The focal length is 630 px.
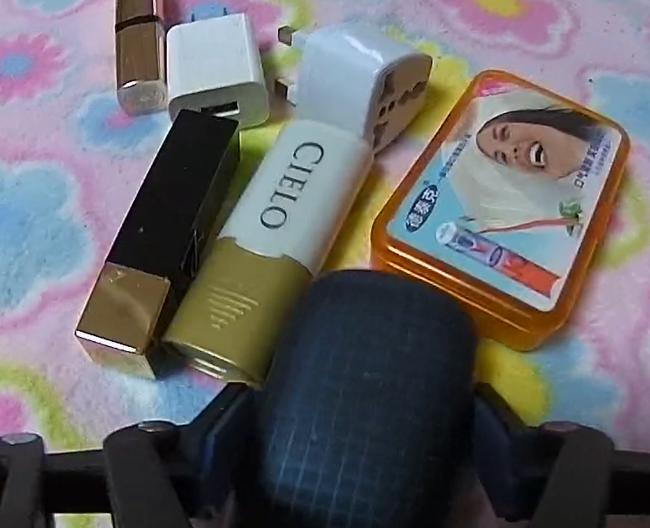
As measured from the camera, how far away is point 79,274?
0.580ft

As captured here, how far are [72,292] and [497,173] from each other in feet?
0.420

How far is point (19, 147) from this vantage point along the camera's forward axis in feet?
0.649

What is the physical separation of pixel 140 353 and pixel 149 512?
0.078 m

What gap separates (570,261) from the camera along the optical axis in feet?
0.521

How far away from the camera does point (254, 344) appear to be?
0.154 meters

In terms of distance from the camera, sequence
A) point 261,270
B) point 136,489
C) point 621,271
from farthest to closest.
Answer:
point 621,271 > point 261,270 > point 136,489

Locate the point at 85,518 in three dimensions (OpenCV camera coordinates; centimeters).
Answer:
(-6.3, 6.5, 14.4)

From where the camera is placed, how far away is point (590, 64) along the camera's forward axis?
23.2 cm

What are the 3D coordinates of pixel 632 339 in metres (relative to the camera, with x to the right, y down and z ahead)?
(0.093, 0.023, 0.172)

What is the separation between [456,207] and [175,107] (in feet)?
0.313

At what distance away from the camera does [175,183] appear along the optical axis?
0.572ft

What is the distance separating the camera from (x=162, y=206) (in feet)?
0.558

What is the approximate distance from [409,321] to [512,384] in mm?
46

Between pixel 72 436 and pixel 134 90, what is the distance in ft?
0.374

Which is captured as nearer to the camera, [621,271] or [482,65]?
[621,271]

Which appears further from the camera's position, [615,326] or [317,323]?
[615,326]

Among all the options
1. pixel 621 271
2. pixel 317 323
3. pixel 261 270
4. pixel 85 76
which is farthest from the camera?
pixel 85 76

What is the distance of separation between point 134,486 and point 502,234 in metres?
0.116

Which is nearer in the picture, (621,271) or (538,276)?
(538,276)

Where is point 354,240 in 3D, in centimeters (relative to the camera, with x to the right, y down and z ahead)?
(0.9, -0.7, 18.7)

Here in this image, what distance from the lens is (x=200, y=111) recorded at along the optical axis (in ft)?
0.617

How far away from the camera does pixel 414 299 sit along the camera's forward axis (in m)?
0.143
